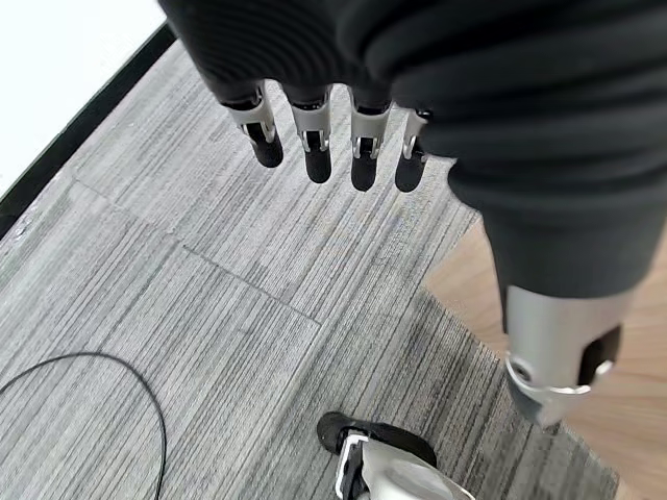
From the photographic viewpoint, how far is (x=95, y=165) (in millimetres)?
690

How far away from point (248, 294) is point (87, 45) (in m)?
0.605

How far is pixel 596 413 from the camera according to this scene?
1.269ft

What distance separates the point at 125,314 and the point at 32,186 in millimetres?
354

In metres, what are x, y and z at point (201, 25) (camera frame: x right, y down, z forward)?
(-0.029, -0.050, 0.068)

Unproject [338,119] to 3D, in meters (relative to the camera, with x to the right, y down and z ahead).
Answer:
(-0.008, -0.315, 0.690)

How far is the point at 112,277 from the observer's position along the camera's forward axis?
61.9cm

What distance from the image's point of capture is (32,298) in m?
0.616

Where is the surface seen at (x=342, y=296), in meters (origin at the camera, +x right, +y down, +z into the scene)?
(0.001, 0.050, 0.589)

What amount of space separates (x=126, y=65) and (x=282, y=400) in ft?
2.559

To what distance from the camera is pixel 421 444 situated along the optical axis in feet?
1.663

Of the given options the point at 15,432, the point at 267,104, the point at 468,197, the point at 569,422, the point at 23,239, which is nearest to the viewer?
the point at 468,197

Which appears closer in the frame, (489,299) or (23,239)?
(489,299)

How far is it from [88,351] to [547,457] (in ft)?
2.594

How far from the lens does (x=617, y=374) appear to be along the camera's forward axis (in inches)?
11.85

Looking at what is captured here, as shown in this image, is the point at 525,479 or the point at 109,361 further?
the point at 109,361

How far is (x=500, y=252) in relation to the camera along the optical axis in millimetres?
62

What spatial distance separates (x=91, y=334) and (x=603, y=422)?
792 mm

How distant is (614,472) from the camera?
1.654 feet

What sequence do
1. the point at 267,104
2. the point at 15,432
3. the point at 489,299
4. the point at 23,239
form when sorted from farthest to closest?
the point at 23,239, the point at 15,432, the point at 489,299, the point at 267,104

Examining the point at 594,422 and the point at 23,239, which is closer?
the point at 594,422

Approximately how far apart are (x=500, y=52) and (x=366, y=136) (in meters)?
0.116

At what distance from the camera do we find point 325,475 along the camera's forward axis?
518 millimetres
